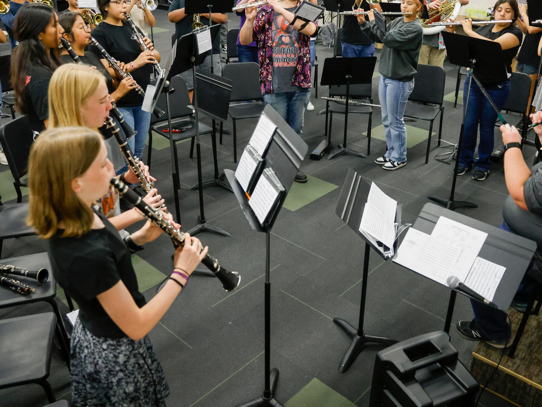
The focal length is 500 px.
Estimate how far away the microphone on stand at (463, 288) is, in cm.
206.1
